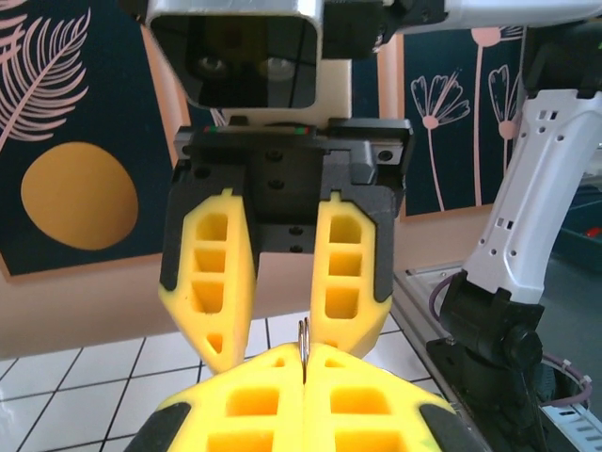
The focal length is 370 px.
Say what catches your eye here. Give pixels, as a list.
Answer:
- thin silvery split ring (303, 341)

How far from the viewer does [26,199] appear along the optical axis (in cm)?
59.2

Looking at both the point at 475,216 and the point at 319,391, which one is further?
the point at 475,216

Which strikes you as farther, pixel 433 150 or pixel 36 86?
pixel 433 150

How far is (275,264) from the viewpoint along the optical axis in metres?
0.689

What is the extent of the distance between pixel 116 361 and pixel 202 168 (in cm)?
53.4

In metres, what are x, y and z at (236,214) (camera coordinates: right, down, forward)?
(-0.022, -0.005, 0.129)

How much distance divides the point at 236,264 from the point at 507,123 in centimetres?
68.9

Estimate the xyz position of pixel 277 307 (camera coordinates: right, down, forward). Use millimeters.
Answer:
(-43, 152, 715)

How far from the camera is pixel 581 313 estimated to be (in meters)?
0.559

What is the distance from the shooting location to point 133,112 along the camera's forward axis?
1.874 feet

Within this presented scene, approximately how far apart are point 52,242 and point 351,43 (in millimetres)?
678

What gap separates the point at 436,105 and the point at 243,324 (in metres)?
0.608

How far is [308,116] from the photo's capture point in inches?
6.09

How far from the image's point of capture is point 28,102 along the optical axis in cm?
54.7

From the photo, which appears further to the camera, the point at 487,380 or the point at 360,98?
the point at 360,98

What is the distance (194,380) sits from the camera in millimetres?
504

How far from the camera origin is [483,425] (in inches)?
15.21
